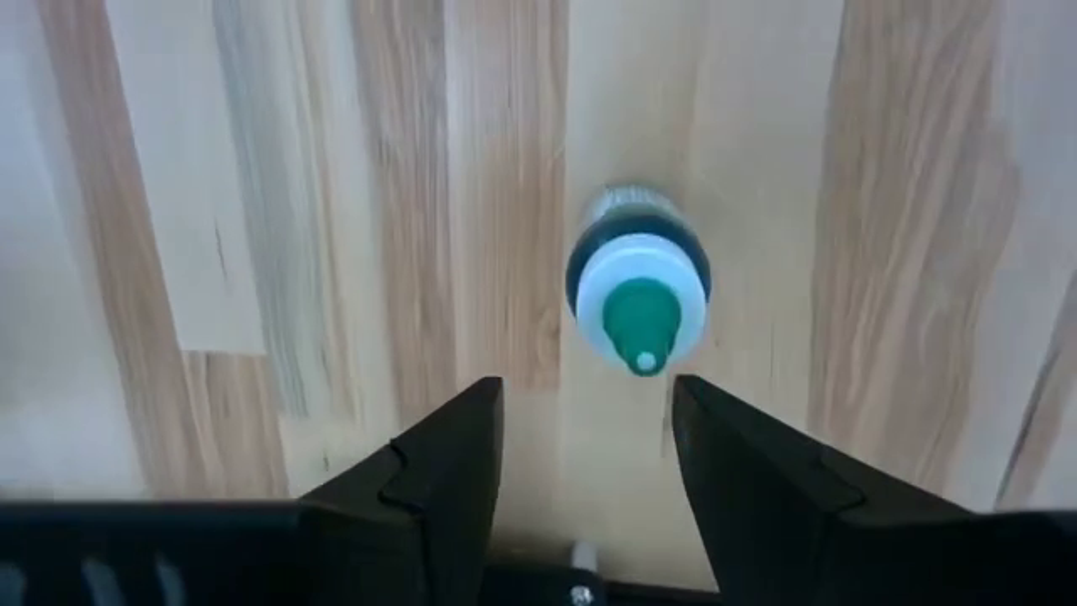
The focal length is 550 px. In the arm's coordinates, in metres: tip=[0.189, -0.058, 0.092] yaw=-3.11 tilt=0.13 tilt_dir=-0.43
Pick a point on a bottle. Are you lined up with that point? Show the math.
Bottle: at (636, 271)
Spot straight below the gripper: (600, 279)
Offset right in the image ≈ 0.009 m
Offset up in the image ≈ 0.025 m
Image right, in the arm's axes = (cos(yaw), sin(yaw)) = (cos(-3.11), sin(-3.11)) = (-1.000, -0.032)
Image up, in the arm's axes = (-sin(yaw), cos(yaw)) = (0.032, -1.000)
Move = offset right · image right + offset up · image up = 0.009 · (-1.000, -0.032) + 0.025 · (0.032, -1.000) = (-0.008, -0.025) m
New position = tip + move = (0.189, -0.058) + (-0.008, -0.025) = (0.181, -0.083) m
Length of the move = √((-0.008)² + (-0.025)²) = 0.026 m
Lined up (within 0.02 m)? 0.026 ≥ 0.02, so no
